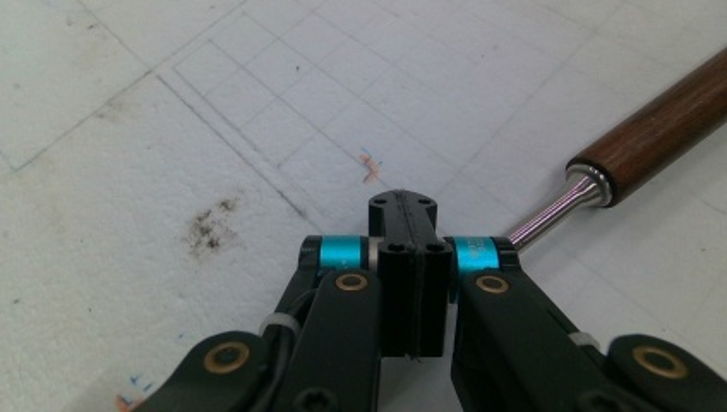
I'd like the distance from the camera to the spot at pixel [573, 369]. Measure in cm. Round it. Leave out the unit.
5

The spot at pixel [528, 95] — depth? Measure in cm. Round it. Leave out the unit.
13

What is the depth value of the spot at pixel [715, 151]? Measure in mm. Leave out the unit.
113

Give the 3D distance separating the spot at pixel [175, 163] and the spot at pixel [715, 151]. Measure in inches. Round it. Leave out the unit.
7

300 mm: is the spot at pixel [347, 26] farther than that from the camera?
no

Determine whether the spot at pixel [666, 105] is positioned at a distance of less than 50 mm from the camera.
no

